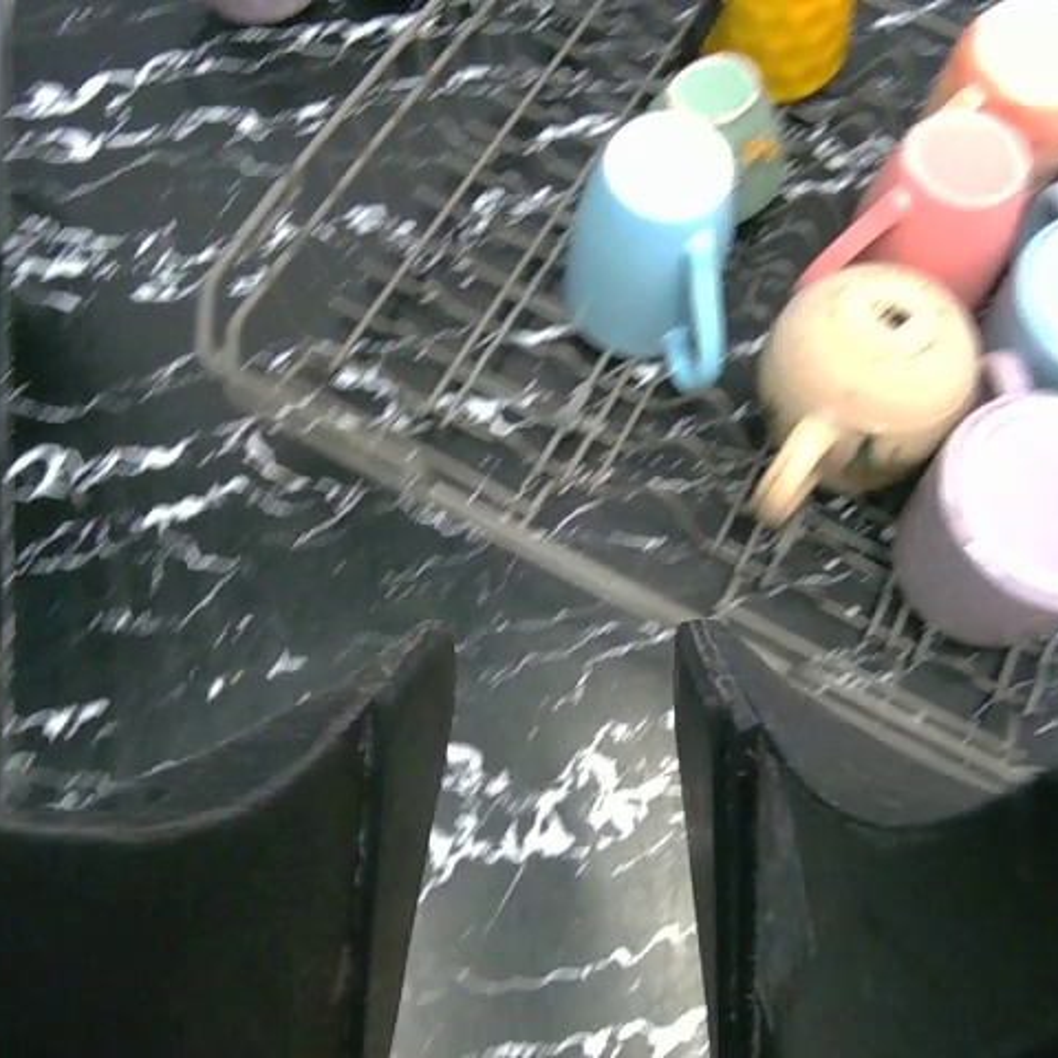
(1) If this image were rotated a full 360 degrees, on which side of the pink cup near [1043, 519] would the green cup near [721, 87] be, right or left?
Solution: left
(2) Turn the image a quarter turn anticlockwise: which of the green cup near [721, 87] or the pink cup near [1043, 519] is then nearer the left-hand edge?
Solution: the green cup
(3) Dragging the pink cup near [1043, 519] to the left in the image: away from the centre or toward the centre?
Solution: toward the centre
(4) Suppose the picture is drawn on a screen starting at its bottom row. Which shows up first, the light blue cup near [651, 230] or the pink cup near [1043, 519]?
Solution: the pink cup
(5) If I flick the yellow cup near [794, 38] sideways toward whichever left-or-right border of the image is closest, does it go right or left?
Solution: right
